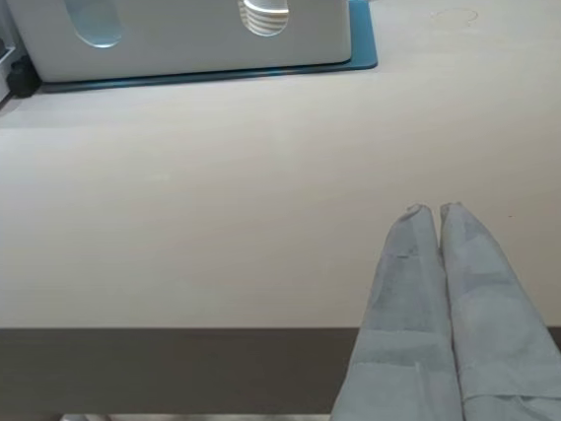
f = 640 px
Estimate the real-world distance between the table at column 145, row 225 and the point at column 46, row 266. Answer: 6.5 centimetres
What is the direct line distance between the point at column 228, row 166 and the point at column 294, row 21? Answer: 15.6 centimetres
What is the depth value of the table at column 145, row 225? Answer: 44.9 centimetres
Looking at this photo, what's the depth of the point at column 294, row 21? Answer: 56.4 centimetres
Guess how far the point at column 219, row 122 is from the lens. Answer: 53.9 centimetres
Along the viewing direction, how far away is the point at column 220, row 100? Answer: 56.8 centimetres
Is it the case that the point at column 343, row 1 is closer to the camera than the point at column 46, row 266? Answer: no
Give me the depth of the point at column 397, row 85. Answer: 55.5 centimetres
